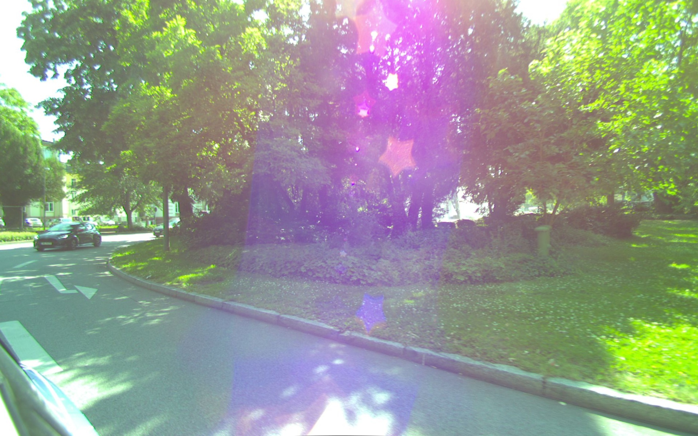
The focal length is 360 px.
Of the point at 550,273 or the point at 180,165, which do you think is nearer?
the point at 550,273

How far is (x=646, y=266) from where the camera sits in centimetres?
741

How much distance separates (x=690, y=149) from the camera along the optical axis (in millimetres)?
8039

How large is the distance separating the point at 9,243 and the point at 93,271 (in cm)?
2007

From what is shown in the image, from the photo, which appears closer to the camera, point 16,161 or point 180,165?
point 180,165

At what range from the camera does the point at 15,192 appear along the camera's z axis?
41.2 metres

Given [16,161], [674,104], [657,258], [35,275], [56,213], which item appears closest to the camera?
[674,104]

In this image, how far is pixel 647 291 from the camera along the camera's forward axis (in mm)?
5307

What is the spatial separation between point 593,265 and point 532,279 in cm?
199

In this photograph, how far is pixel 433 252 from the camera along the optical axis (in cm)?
809

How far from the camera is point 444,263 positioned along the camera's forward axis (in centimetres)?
691

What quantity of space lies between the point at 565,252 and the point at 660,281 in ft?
6.46

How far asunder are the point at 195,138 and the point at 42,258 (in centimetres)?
1098

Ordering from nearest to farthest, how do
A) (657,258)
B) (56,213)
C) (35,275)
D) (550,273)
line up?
(550,273) < (657,258) < (35,275) < (56,213)

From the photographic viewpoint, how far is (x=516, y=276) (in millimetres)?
6492

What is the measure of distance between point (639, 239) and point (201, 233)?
15.8m

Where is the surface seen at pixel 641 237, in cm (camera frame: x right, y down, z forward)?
(1150, 77, 1400)

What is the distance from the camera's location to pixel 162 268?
9703 mm

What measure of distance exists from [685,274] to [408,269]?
490 centimetres

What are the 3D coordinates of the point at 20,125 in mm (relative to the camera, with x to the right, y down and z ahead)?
(-40285, -11112, 45283)

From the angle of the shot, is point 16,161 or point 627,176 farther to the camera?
point 16,161

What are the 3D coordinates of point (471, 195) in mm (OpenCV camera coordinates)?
(7761, -1257, 22007)

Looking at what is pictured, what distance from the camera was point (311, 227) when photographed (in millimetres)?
13514
